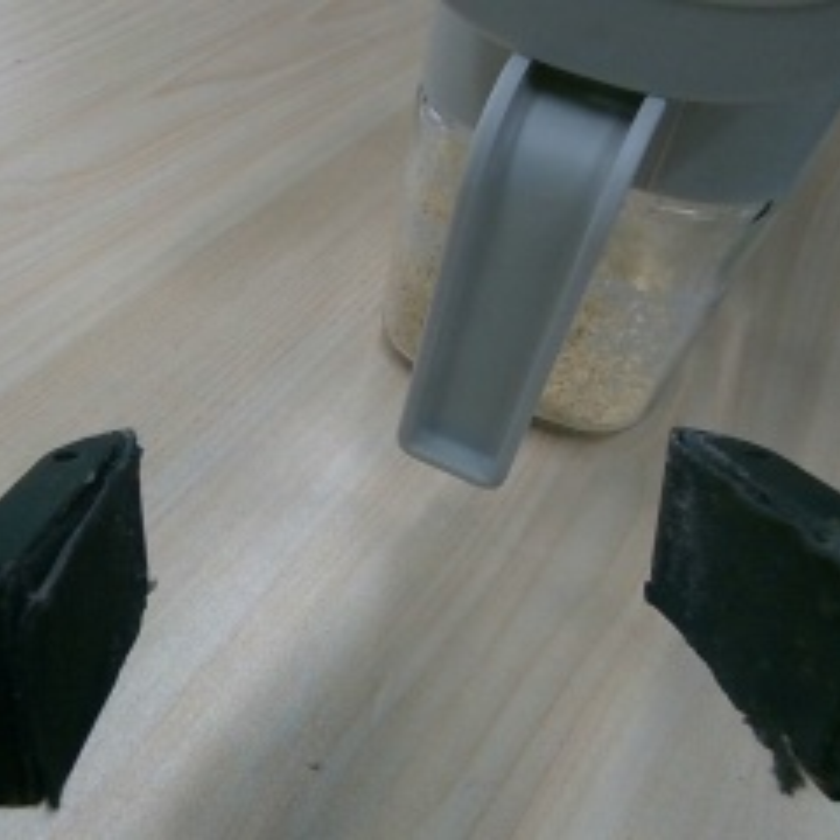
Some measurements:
### gripper aperture needed for the grey handle at (561, 134)?
2.1 centimeters.

### What size is the grey handle at (561, 134) along its longest edge?
6.9 centimeters.

### What's the depth of the grey handle at (561, 134) in this frame?
10.6 centimeters.

